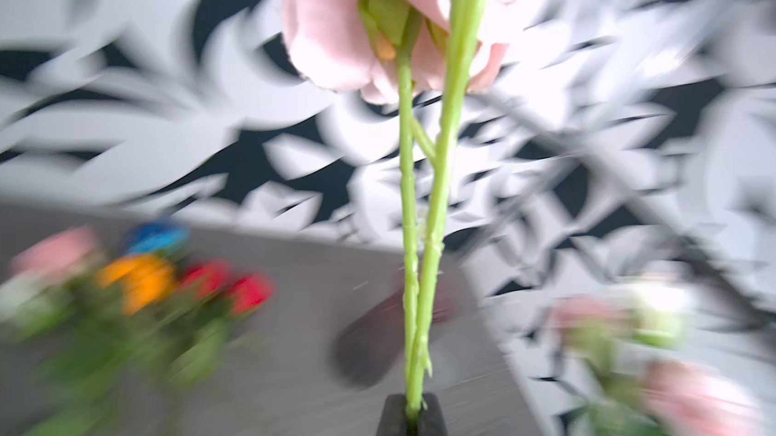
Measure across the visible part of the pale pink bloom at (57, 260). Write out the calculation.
Physical size ≈ 4.6 cm
Opposite edges: (46, 239), (67, 279)
Apparent size = √((67 − 46)² + (279 − 239)²) = 45 px
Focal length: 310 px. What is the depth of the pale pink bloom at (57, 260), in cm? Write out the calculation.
Distance = focal length × physical size ÷ apparent size = 310 × 4.6 ÷ 45 = 31.7 cm
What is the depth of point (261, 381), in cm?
42.7
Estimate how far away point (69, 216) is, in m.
0.413
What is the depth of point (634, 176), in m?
0.715
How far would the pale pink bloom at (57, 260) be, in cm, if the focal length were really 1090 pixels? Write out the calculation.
Distance = focal length × physical size ÷ apparent size = 1090 × 4.6 ÷ 45 = 111.4 cm
